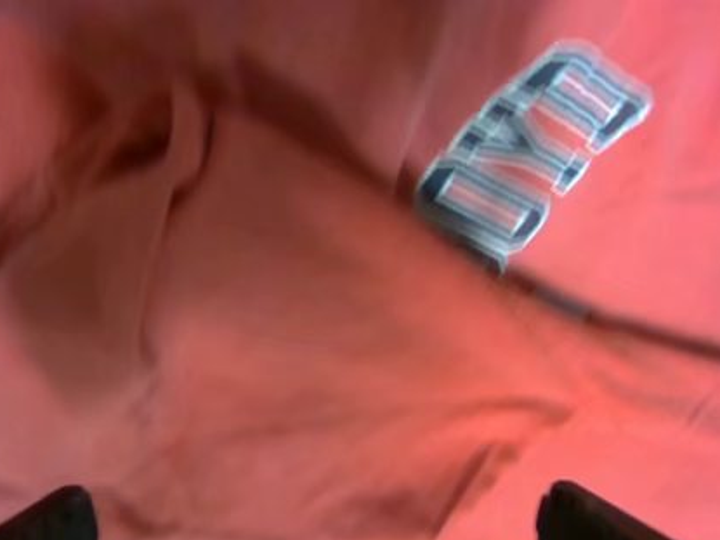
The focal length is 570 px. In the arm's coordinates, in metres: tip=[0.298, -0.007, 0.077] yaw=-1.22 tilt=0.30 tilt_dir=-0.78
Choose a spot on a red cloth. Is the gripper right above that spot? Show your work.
Red cloth: at (216, 346)
Where the gripper would land: (249, 358)
Gap right in the image ≈ -0.009 m
Gap up in the image ≈ 0.005 m
Image right, in the arm's axes = (cos(yaw), sin(yaw)) = (cos(-1.22), sin(-1.22)) = (0.344, -0.939)
Image up, in the arm's axes = (-sin(yaw), cos(yaw)) = (0.939, 0.344)
Move = gap right × image right + gap up × image up = -0.009 × (0.344, -0.939) + 0.005 × (0.939, 0.344) = (0.002, 0.010) m
Target = tip + move = (0.298, -0.007) + (0.002, 0.010) = (0.300, 0.003) m
Distance to move = √(0.002² + 0.010²) = 0.010 m
Lined up (within 0.02 m)? 0.010 < 0.02, so yes
